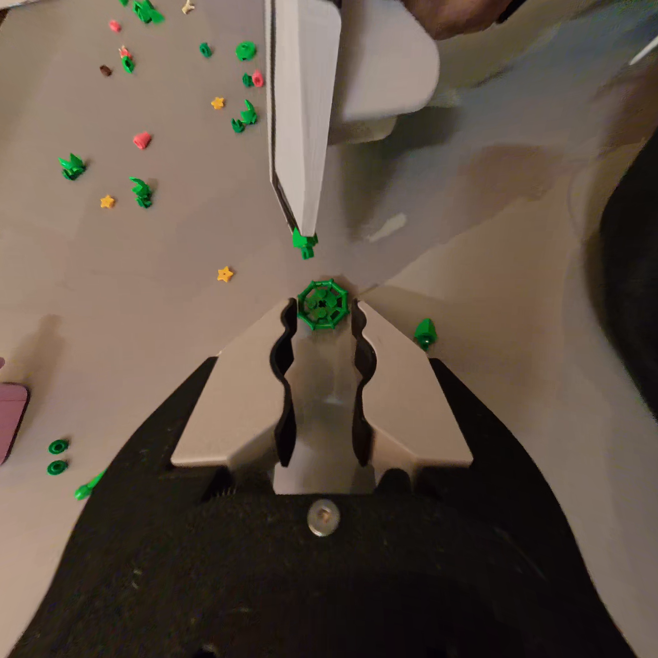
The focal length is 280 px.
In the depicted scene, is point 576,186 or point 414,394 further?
point 576,186

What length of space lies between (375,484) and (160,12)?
0.414 metres

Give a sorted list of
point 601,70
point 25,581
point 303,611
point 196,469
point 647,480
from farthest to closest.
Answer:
point 601,70
point 25,581
point 647,480
point 196,469
point 303,611

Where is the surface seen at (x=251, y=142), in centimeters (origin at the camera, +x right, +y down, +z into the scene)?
(-5.5, -13.3, 19.6)

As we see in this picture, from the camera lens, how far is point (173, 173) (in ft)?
0.656

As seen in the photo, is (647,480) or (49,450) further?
(49,450)

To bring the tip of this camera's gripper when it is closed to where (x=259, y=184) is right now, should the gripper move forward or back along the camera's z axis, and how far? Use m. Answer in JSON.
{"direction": "forward", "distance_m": 0.034}

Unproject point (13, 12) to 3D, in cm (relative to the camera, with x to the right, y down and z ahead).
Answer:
(-32.3, -32.4, 28.3)

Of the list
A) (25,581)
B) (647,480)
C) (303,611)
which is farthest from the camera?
(25,581)

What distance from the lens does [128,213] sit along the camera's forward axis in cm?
19.7

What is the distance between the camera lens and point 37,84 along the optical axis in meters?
0.248

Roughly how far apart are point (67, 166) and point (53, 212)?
36mm

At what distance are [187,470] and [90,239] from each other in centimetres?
21.5

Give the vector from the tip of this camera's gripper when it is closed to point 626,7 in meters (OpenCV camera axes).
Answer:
(0.189, -0.190, 0.023)

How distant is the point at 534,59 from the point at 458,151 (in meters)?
0.083

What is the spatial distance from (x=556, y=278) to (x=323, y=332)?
12.6 cm

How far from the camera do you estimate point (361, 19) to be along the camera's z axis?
3.43 inches

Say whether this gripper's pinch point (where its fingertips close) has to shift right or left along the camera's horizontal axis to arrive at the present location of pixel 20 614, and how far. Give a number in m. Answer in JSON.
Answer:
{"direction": "left", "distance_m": 0.159}

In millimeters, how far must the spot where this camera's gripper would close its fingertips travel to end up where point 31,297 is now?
210

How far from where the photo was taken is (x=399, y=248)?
0.161 meters

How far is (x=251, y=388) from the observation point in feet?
0.269

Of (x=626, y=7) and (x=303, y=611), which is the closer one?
(x=303, y=611)

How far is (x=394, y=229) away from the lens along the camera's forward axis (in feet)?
0.539

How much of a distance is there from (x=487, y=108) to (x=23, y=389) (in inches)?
13.33

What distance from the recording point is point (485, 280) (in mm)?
149

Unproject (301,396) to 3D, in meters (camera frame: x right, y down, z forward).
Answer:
(-0.015, 0.036, 0.149)

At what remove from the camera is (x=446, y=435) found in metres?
0.069
